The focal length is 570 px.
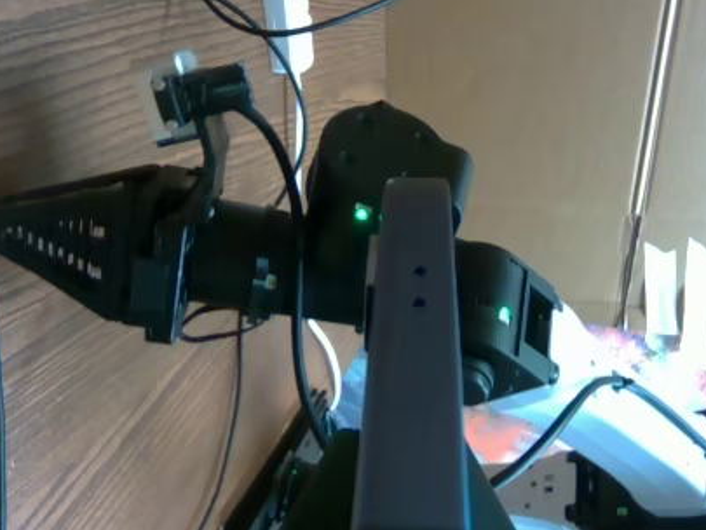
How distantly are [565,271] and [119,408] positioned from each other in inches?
32.29

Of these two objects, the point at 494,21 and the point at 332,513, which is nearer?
the point at 332,513

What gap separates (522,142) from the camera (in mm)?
947

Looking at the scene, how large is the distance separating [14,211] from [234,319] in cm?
29.3

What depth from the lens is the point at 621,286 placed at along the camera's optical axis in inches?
38.88

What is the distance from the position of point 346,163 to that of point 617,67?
794mm

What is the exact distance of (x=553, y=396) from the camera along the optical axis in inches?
12.50

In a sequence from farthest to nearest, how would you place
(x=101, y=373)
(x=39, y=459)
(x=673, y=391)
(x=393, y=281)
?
(x=673, y=391) → (x=101, y=373) → (x=39, y=459) → (x=393, y=281)

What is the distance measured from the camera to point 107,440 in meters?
0.399

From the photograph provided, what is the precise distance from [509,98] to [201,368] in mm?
684

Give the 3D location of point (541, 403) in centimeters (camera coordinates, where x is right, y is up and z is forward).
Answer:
(10.8, -8.0, 32.0)

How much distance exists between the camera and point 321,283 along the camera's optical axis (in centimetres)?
29.0

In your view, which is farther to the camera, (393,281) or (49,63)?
(49,63)

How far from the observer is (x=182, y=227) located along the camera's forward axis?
0.842 ft

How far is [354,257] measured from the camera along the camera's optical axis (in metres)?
0.264

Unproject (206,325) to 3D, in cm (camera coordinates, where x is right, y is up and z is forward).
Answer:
(-12.8, -5.3, 50.7)

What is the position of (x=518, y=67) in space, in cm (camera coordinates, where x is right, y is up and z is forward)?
(27.0, 32.1, 90.3)

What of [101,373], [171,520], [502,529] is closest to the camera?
[502,529]

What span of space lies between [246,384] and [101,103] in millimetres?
321

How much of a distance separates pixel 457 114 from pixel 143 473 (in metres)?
0.750

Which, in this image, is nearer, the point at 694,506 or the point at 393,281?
the point at 393,281

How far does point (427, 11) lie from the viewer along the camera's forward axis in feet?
3.008

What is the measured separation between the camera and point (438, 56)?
3.072 feet
